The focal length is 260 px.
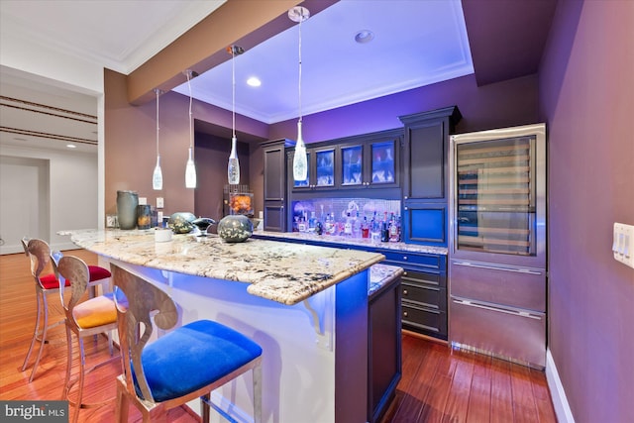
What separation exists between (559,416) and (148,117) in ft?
14.7

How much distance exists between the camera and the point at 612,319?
36.9 inches

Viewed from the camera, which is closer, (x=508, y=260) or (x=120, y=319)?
(x=120, y=319)

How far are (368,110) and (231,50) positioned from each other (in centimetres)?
209

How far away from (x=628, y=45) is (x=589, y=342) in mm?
1167

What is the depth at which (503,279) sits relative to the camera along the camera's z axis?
7.22ft

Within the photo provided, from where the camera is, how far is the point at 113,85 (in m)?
2.88

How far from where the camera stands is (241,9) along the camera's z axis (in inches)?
70.8

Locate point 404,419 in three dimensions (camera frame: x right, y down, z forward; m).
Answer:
(0.54, 1.27, 1.60)

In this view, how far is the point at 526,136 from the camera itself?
2121 millimetres

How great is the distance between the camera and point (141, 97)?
2832 millimetres

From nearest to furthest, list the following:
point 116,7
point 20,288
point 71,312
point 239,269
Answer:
point 239,269 < point 71,312 < point 116,7 < point 20,288

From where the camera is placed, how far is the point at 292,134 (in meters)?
4.37

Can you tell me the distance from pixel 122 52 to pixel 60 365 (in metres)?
2.92

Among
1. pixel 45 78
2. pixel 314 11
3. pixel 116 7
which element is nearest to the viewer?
pixel 314 11

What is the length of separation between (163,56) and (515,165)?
332 cm

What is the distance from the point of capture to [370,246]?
2.86 metres

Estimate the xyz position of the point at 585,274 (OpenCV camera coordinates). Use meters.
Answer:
(1.25, 0.30, 1.22)

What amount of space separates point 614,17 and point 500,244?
1741 mm

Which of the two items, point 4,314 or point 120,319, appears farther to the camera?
point 4,314

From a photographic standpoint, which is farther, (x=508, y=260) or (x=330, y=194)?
(x=330, y=194)

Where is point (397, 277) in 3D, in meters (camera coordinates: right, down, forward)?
(0.52, 0.43, 1.70)

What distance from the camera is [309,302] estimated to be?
3.55ft
